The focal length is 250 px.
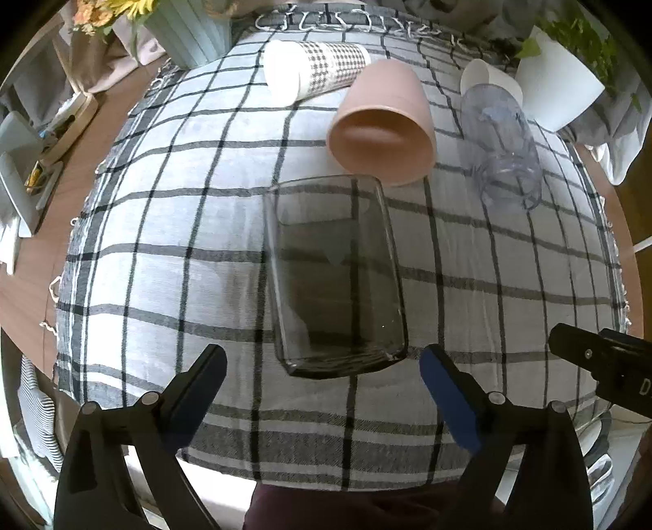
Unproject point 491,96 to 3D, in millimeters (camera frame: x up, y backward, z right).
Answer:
(159, -139, 149)

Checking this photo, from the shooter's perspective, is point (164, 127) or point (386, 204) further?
point (164, 127)

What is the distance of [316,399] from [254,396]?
1.58 inches

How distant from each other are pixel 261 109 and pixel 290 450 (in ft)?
0.961

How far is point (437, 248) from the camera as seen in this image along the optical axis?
0.553 ft

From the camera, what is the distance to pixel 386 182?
177mm

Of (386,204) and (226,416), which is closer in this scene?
(226,416)

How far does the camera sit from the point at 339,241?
17.0 cm

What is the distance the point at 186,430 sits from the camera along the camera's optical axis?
6.1 cm

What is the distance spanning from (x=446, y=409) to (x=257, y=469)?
13.4 cm

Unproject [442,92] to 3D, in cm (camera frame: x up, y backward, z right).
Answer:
(23.0, -22.3, 15.0)

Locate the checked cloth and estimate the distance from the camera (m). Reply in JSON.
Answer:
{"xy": [163, 245], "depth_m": 0.170}

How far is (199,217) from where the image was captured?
0.577 feet

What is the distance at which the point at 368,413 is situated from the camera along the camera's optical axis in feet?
0.462

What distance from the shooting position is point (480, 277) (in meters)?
0.163

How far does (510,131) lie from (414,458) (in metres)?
0.250

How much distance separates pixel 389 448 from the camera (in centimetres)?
13.3

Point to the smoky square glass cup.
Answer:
(334, 273)

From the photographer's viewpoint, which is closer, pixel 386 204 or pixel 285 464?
pixel 285 464
